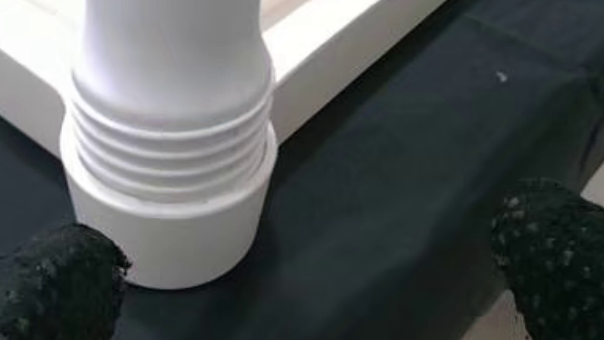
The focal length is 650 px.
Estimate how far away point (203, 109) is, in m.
0.144
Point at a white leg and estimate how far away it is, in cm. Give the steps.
Pixel: (166, 138)
Edge pixels: (84, 47), (266, 50)
Size in pixels = √((266 − 84)² + (50 − 47)²) = 182 px
Real size ≈ 4.1 cm
Distance = focal length × real size ÷ size in pixels = 650 × 4.1 ÷ 182 = 14.6 cm
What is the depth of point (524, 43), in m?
0.292
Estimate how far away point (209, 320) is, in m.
0.187
